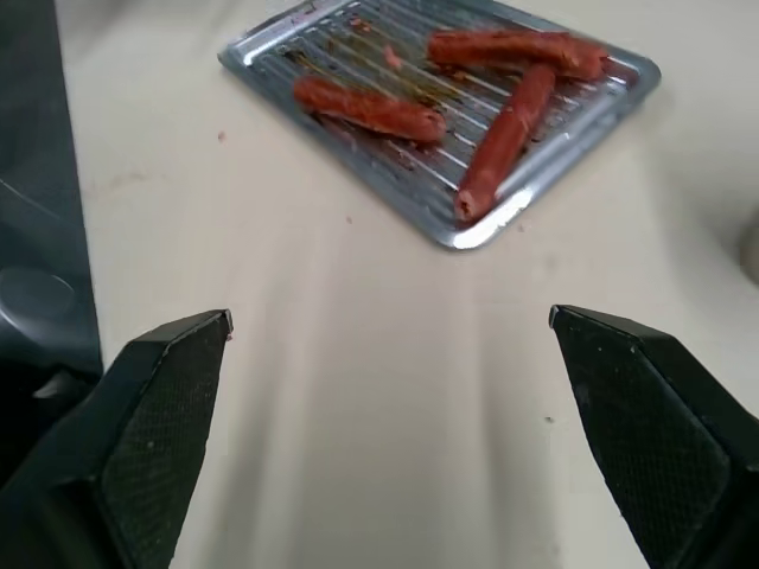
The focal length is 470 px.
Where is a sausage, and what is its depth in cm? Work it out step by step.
Position in the image: (381, 113)
Edges: (364, 127), (374, 93)
Size in pixels = √((374 − 364)² + (127 − 93)²) = 35 px
Physical size ≈ 1.9 cm
Distance from the camera = focal length × physical size / size in pixels = 470 × 1.9 / 35 = 25.5 cm
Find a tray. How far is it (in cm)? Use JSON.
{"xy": [333, 38], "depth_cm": 30.8}
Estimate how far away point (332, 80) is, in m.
0.283
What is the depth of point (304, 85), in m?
0.263
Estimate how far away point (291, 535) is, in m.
0.158
